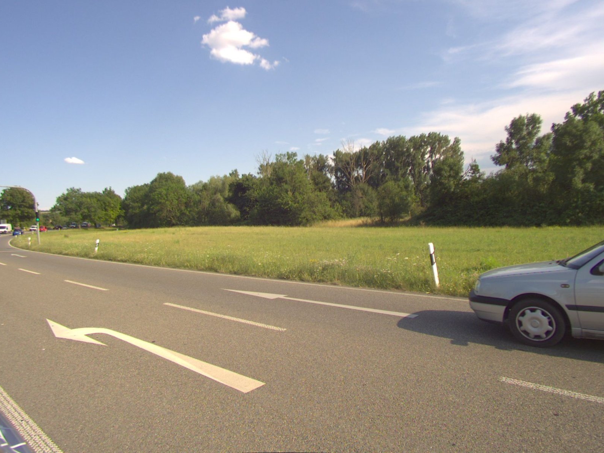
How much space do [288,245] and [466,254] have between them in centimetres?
1053

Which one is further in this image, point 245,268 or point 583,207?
point 583,207

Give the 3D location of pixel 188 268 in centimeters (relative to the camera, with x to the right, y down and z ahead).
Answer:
(-431, 155, 1416)

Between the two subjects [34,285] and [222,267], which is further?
[222,267]

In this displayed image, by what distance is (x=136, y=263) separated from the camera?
55.6 feet

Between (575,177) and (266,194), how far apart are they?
4736cm

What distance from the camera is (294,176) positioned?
75.6 meters

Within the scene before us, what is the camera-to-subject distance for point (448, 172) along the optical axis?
43.4 meters

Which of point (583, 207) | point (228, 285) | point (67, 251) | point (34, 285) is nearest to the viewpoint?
point (228, 285)

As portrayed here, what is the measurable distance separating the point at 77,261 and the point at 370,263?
16696mm

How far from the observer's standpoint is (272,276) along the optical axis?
37.5ft

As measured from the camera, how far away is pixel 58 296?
342 inches

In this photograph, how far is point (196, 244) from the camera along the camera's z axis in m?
23.9

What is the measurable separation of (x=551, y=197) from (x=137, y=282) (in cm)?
3819

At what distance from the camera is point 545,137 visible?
40.7 meters

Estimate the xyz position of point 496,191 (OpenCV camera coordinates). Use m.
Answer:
(19.68, -3.40, 39.12)

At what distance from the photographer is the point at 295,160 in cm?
6647

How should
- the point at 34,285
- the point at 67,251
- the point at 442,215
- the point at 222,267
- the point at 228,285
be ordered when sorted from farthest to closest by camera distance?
the point at 442,215, the point at 67,251, the point at 222,267, the point at 34,285, the point at 228,285

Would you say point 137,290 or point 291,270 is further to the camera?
point 291,270

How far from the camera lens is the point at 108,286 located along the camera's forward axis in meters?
10.1

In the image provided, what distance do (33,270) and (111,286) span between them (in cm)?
752

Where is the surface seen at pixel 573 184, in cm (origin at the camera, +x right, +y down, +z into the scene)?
(2617, -398, 3752)

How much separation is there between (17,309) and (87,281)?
437 centimetres
